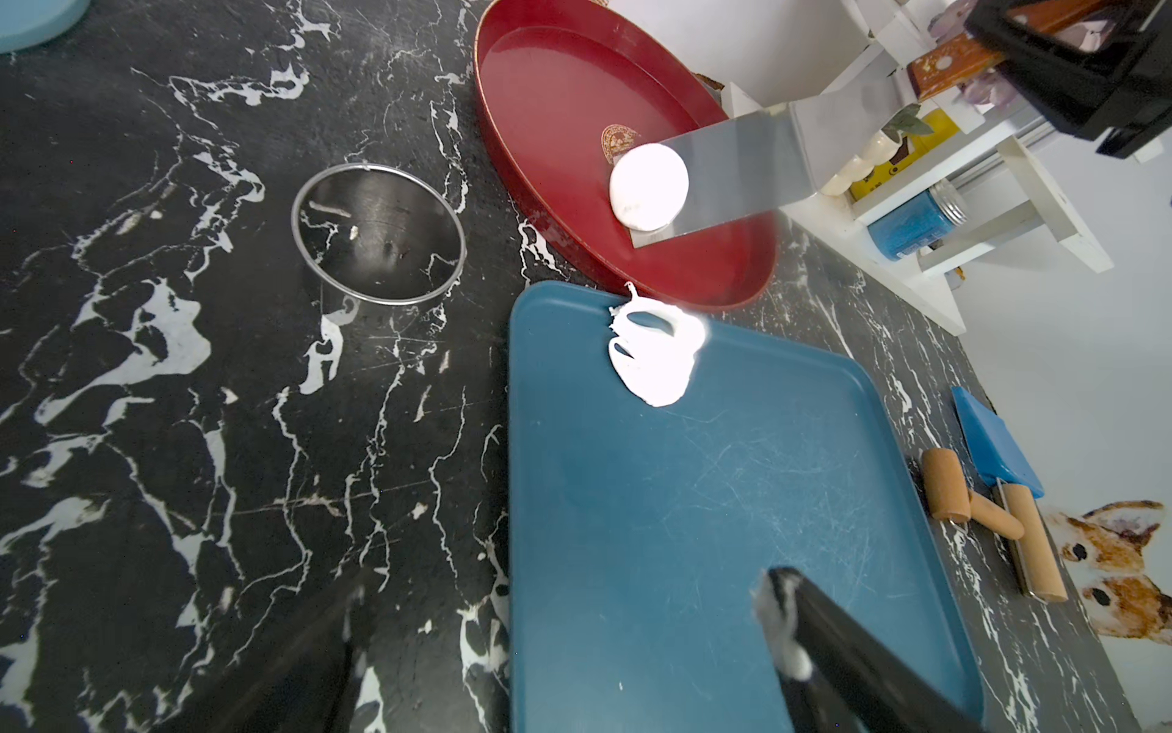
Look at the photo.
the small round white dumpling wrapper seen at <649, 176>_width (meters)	0.060
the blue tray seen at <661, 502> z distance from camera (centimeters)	24.0
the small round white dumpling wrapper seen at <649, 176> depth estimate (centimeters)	31.4
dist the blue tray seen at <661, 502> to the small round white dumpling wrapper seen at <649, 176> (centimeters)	22.1
